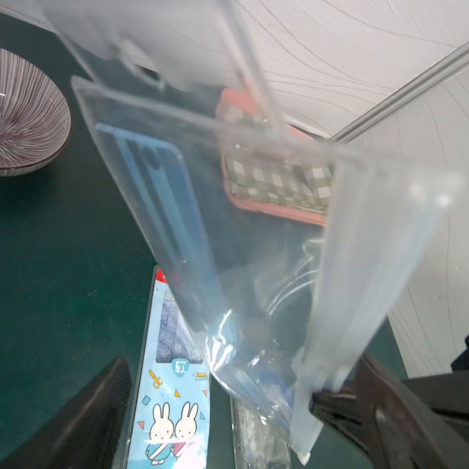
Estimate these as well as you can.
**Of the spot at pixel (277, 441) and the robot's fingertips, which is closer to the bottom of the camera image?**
the spot at pixel (277, 441)

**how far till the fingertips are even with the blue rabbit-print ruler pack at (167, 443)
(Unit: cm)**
7.7cm

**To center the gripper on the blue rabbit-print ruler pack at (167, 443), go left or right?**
left

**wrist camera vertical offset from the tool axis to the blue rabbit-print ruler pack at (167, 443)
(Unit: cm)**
20.5cm down

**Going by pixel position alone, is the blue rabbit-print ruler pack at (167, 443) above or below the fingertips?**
below

